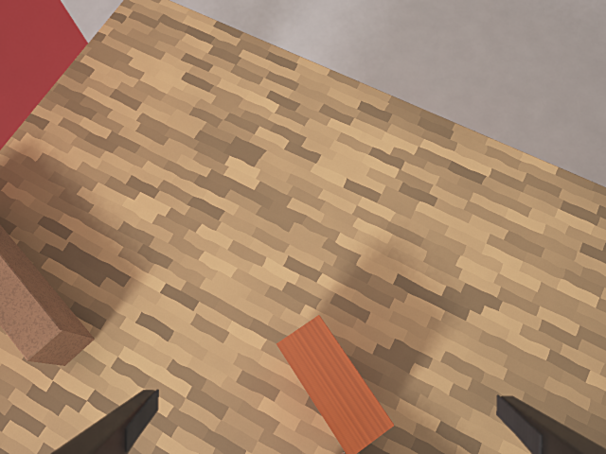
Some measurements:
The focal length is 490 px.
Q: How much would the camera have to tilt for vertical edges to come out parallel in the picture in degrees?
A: Approx. 71°.
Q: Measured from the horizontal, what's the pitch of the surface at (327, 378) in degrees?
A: Approx. 0°.
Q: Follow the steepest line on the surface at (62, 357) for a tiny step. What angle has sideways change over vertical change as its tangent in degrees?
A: Approx. 0°.
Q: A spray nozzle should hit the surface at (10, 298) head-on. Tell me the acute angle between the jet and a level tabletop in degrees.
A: Approx. 90°.
